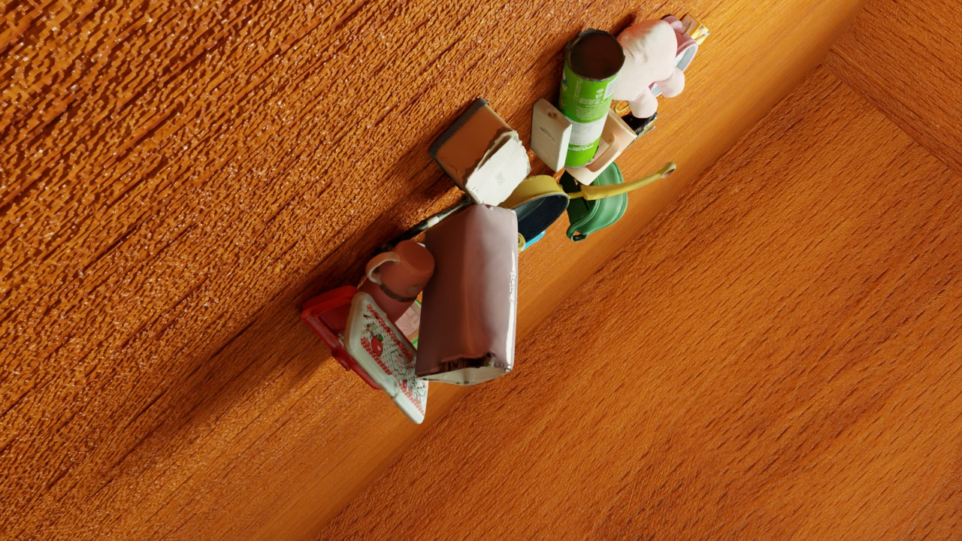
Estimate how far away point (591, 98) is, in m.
0.864
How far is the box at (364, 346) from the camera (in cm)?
83.9
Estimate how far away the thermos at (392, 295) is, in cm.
88.0
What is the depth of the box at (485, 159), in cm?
80.1
